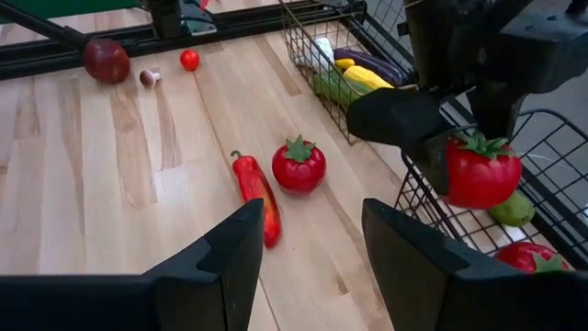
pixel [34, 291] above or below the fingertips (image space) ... below
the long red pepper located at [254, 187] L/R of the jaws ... left
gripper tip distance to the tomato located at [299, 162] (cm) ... 25
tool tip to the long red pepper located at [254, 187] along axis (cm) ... 24
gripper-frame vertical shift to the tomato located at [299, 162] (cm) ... 7 down
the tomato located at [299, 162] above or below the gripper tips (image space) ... above
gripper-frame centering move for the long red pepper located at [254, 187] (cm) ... 6 to the left, 10 down
